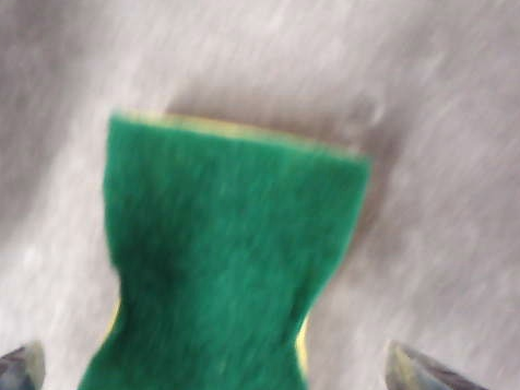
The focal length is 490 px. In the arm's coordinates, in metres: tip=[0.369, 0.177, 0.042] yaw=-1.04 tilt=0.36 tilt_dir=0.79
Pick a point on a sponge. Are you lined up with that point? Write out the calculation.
Sponge: pixel (228, 217)
Going straight down, the gripper lands at: (223, 337)
Error right in the picture ≈ 0.004 m
Error up in the picture ≈ 0.036 m
Picture right, in the arm's axes = (cos(yaw), sin(yaw)) = (cos(-1.04), sin(-1.04)) = (0.506, -0.862)
Picture up, in the arm's axes = (-sin(yaw), cos(yaw)) = (0.862, 0.506)
Move = error right × picture right + error up × picture up = 0.004 × (0.506, -0.862) + 0.036 × (0.862, 0.506) = (0.033, 0.015) m
Goal = tip + move = (0.369, 0.177) + (0.033, 0.015) = (0.402, 0.192) m
Length of the move = √(0.033² + 0.015²) = 0.036 m
Lined up (within 0.02 m)? 0.036 ≥ 0.02, so no
